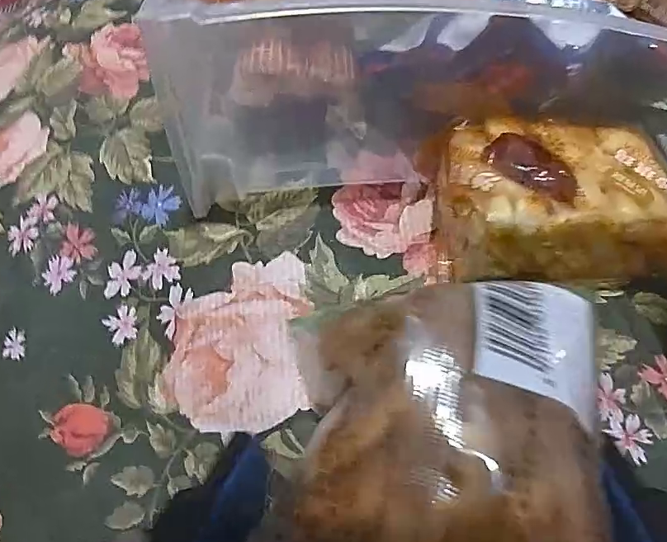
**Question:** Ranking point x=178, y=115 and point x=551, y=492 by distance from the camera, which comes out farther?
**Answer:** Point x=178, y=115

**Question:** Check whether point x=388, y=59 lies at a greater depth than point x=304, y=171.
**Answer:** No

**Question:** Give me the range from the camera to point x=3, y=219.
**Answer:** About 16.2 centimetres

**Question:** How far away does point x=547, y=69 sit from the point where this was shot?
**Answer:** About 12.7 centimetres

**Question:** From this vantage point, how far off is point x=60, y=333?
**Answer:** About 14.4 centimetres

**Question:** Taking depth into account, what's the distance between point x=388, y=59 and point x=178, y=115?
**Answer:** About 5.8 centimetres

